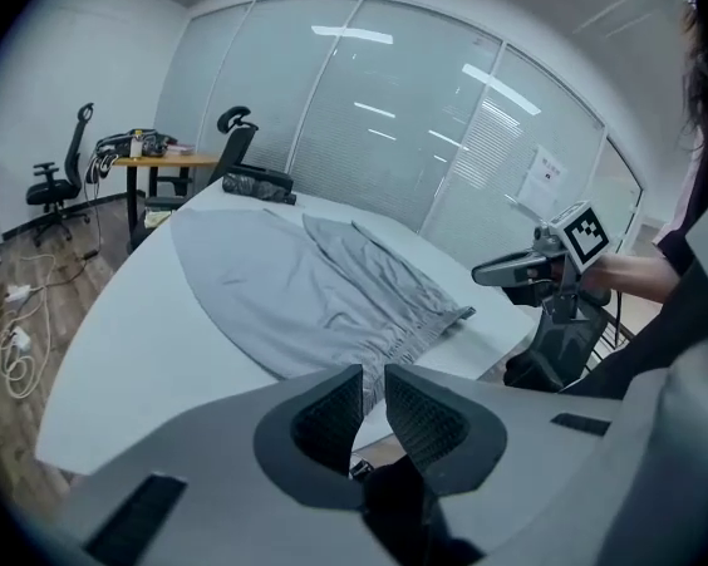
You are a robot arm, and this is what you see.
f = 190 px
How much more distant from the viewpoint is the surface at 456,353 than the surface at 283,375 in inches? Roughly 4.2 inches farther from the camera.
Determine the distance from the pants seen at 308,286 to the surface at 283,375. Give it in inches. approx 5.6 inches
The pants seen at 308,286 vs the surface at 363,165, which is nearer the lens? the pants seen at 308,286
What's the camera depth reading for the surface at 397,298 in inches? The surface at 397,298 sits about 13.0 inches away.
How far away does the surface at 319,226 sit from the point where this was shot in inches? Roughly 20.7 inches.
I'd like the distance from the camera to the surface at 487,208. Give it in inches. Approximately 42.6 inches.
